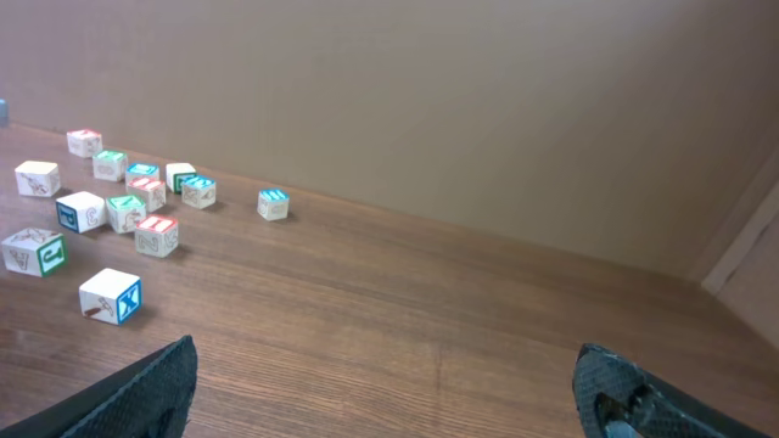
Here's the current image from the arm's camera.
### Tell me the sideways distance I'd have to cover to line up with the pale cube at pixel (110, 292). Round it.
8 inches left.

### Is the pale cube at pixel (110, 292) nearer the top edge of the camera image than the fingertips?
Yes.

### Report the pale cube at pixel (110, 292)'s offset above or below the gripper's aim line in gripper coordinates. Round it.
4 inches down.

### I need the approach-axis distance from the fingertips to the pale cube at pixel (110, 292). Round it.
~7 inches.

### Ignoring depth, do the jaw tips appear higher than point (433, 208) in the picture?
No.

